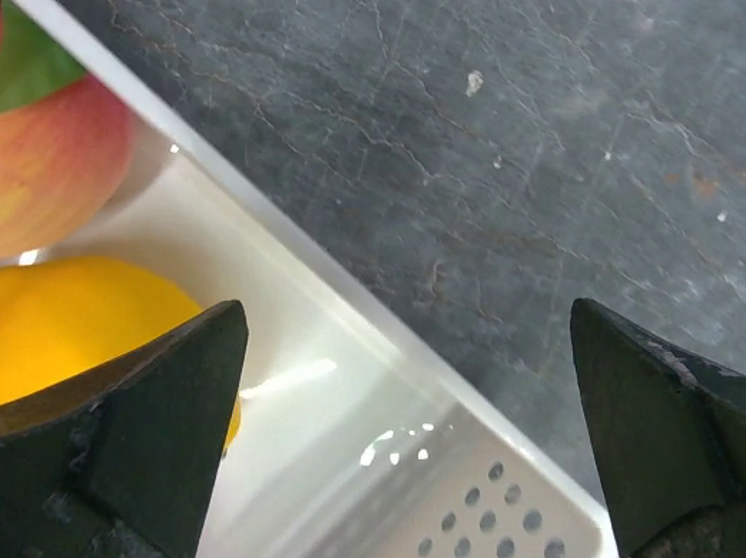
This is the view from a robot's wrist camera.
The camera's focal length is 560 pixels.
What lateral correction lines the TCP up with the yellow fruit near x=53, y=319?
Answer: Left 10.0 centimeters
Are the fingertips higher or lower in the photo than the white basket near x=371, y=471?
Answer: Higher
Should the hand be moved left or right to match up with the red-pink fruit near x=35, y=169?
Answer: Left
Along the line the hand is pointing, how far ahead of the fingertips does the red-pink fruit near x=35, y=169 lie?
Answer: 1.7 centimeters
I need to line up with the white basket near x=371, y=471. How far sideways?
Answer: Left 1.6 centimeters
